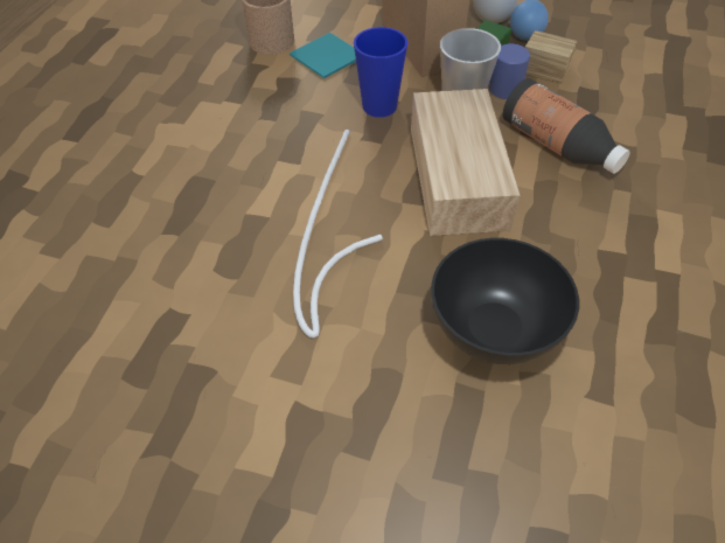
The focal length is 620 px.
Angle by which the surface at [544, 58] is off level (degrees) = 90 deg
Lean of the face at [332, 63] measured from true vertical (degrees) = 89 deg
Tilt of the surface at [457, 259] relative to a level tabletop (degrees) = 77 deg
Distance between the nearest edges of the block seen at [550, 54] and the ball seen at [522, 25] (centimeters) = 2.4cm
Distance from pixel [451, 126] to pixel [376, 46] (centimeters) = 16.8cm
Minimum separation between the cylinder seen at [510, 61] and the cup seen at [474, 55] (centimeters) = 1.0cm
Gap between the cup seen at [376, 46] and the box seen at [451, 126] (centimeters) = 3.5cm
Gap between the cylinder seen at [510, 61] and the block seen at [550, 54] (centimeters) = 2.2cm
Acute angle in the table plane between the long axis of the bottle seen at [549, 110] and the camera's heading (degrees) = 40 deg
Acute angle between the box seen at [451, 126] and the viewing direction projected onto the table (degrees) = 3 deg
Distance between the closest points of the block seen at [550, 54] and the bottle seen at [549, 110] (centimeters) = 7.3cm
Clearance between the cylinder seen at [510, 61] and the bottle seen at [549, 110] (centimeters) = 2.8cm
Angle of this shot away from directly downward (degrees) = 39 deg
